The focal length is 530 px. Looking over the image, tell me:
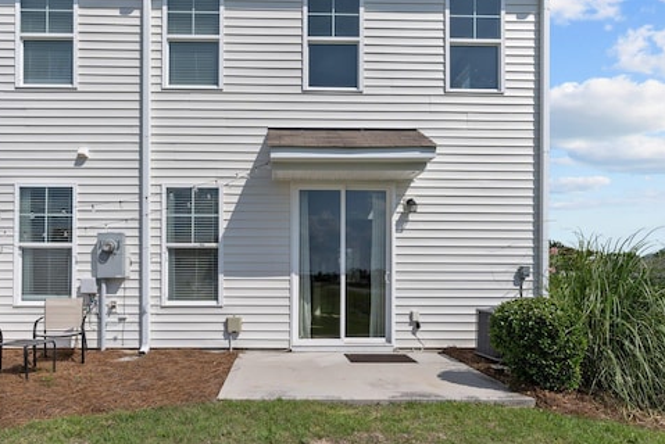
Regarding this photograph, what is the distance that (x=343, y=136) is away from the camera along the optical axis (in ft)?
23.6

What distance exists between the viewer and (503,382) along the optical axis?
5768 millimetres

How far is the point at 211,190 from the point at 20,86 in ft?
10.1

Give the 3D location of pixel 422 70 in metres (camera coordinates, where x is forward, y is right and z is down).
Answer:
(7.73, 1.30, -2.22)

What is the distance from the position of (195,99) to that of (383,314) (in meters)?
4.09

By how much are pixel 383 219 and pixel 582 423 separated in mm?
3681

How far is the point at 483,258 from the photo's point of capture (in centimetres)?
781

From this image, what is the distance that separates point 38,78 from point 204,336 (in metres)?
4.38

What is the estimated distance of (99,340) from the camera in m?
7.09

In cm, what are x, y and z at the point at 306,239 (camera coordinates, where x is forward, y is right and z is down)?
(743, -38, 24)

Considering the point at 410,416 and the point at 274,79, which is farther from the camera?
the point at 274,79

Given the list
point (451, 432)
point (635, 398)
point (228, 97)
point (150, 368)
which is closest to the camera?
point (451, 432)

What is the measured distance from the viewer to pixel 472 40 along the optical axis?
7793 millimetres

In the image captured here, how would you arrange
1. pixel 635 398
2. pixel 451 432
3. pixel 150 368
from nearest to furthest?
1. pixel 451 432
2. pixel 635 398
3. pixel 150 368

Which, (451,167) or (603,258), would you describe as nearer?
(603,258)

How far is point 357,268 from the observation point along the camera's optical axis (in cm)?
753

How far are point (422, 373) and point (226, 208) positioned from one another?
3370mm

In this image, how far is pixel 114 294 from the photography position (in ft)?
23.5

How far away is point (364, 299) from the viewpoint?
7.56m

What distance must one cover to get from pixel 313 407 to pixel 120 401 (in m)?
1.83

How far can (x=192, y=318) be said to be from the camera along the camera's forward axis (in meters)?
7.28

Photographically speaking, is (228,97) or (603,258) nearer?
(603,258)

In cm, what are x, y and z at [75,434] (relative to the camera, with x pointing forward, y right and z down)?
(399, -200, 166)
